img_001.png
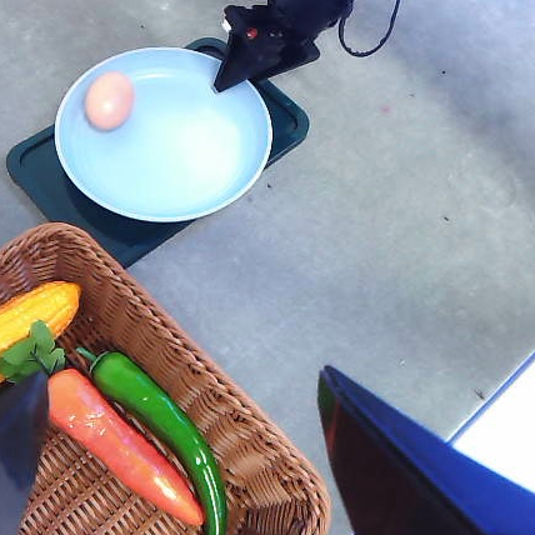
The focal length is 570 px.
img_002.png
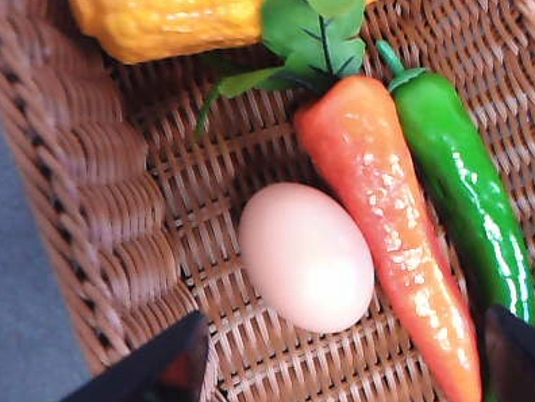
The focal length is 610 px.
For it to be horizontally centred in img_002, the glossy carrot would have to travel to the left.
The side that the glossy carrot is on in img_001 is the left.
